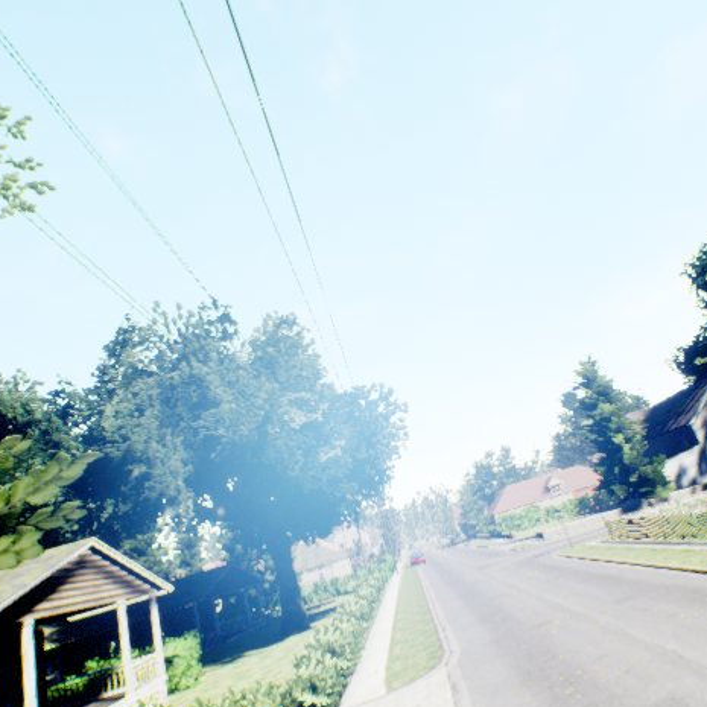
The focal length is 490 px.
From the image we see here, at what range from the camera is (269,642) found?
29.9 metres

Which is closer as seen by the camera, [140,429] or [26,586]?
[26,586]

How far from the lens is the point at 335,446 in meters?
28.2

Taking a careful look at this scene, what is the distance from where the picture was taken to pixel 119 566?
64.4 feet

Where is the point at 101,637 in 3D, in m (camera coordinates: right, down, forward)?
(-17.00, 19.50, 33.01)

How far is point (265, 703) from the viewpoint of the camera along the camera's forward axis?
12.1 meters

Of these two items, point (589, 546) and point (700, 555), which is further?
point (589, 546)

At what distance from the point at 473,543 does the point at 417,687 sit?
2634 inches

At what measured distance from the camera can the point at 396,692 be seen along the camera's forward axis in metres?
12.1

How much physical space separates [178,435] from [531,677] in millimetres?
24377

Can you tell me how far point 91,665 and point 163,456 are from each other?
1018 cm

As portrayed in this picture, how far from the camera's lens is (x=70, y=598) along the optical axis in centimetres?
1657

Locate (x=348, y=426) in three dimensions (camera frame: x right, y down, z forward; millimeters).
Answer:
(-197, 5040, 32068)

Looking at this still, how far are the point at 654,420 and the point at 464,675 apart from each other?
5985cm

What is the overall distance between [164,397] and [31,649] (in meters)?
15.6

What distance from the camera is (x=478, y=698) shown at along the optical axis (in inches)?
393

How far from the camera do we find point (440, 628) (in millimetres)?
18030

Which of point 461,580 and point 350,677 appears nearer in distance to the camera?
point 350,677

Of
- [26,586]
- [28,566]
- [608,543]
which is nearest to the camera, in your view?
[26,586]

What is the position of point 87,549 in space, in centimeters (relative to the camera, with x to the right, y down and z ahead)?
(-973, 735, 1821)

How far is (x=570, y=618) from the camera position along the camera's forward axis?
14120mm

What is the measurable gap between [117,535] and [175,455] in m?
30.0

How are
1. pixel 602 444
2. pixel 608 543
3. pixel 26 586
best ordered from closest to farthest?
pixel 26 586 → pixel 608 543 → pixel 602 444
